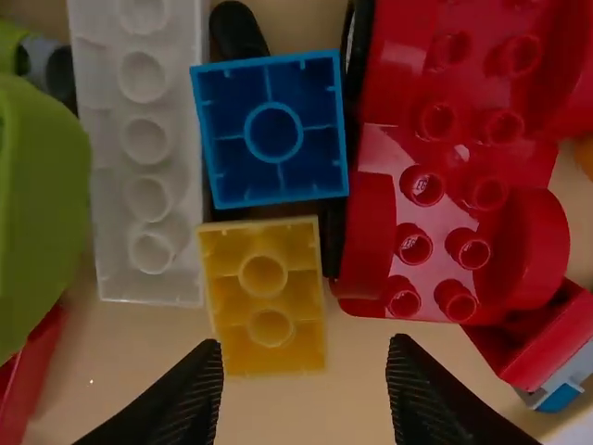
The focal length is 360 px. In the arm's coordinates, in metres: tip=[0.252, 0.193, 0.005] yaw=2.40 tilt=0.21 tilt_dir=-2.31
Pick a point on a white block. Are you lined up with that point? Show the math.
White block: at (120, 277)
Spot straight below the gripper: (306, 342)
Offset right in the image ≈ -0.056 m
Offset up in the image ≈ 0.015 m
Image right, in the arm's axes = (cos(yaw), sin(yaw)) = (cos(2.40), sin(2.40)) = (-0.737, 0.675)
Image up, in the arm's axes = (-sin(yaw), cos(yaw)) = (-0.675, -0.737)
Move = offset right * image right + offset up * image up = -0.056 * (-0.737, 0.675) + 0.015 * (-0.675, -0.737) = (0.031, -0.049) m
Target = tip + move = (0.252, 0.193) + (0.031, -0.049) = (0.283, 0.144) m
Distance to move = sqrt(0.031^2 + (-0.049)^2) = 0.058 m
Lined up (within 0.02 m)? 0.058 >= 0.02, so no
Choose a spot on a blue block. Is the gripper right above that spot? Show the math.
Blue block: at (320, 181)
Spot straight below the gripper: (306, 342)
Offset right in the image ≈ 0.004 m
Offset up in the image ≈ 0.046 m
Image right, in the arm's axes = (cos(yaw), sin(yaw)) = (cos(2.40), sin(2.40)) = (-0.737, 0.675)
Image up, in the arm's axes = (-sin(yaw), cos(yaw)) = (-0.675, -0.737)
Move = offset right * image right + offset up * image up = 0.004 * (-0.737, 0.675) + 0.046 * (-0.675, -0.737) = (-0.034, -0.031) m
Target = tip + move = (0.252, 0.193) + (-0.034, -0.031) = (0.218, 0.162) m
Distance to move = sqrt((-0.034)^2 + (-0.031)^2) = 0.046 m
Lined up (within 0.02 m)? 0.046 >= 0.02, so no
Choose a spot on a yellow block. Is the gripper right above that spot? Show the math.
Yellow block: at (271, 298)
Spot straight below the gripper: (306, 342)
Offset right in the image ≈ -0.009 m
Offset up in the image ≈ 0.013 m
Image right, in the arm's axes = (cos(yaw), sin(yaw)) = (cos(2.40), sin(2.40)) = (-0.737, 0.675)
Image up, in the arm's axes = (-sin(yaw), cos(yaw)) = (-0.675, -0.737)
Move = offset right * image right + offset up * image up = -0.009 * (-0.737, 0.675) + 0.013 * (-0.675, -0.737) = (-0.002, -0.016) m
Target = tip + move = (0.252, 0.193) + (-0.002, -0.016) = (0.250, 0.177) m
Distance to move = sqrt((-0.002)^2 + (-0.016)^2) = 0.016 m
Lined up (within 0.02 m)? 0.016 < 0.02, so yes
